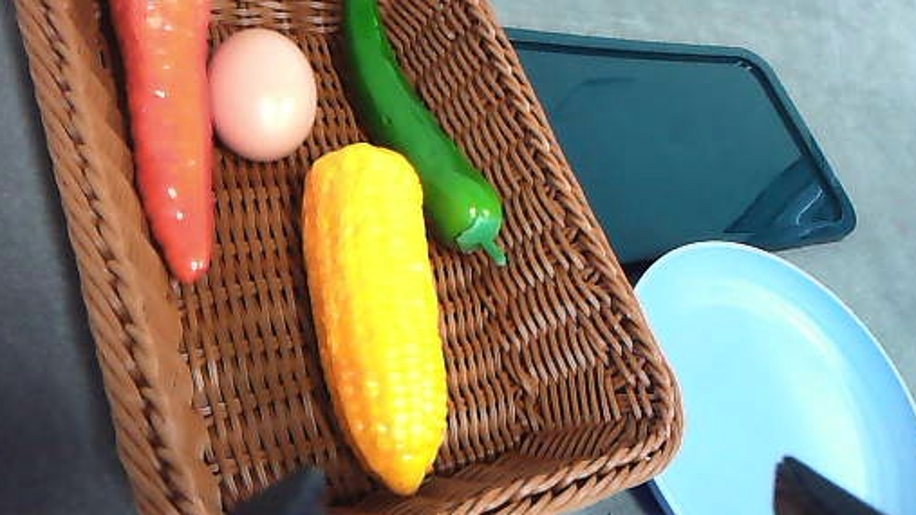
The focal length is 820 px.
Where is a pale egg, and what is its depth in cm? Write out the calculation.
Location: (262, 91)
Opposite edges: (261, 29), (261, 159)
Apparent span = 159 - 29 = 130 px
Real span ≈ 5.3 cm
Depth = focal length × real span / apparent span = 820 × 5.3 / 130 = 33.4 cm
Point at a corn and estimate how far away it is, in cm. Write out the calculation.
Location: (364, 226)
Opposite edges: (351, 144), (401, 493)
Apparent span = √((401 - 351)² + (493 - 144)²) = 353 px
Real span ≈ 13.4 cm
Depth = focal length × real span / apparent span = 820 × 13.4 / 353 = 31.1 cm
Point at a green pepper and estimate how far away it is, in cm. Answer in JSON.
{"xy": [459, 199], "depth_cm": 34.9}
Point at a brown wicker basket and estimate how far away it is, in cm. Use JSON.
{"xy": [564, 398], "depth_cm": 34.9}
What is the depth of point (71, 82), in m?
0.270
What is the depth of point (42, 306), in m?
0.293
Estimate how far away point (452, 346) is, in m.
0.353
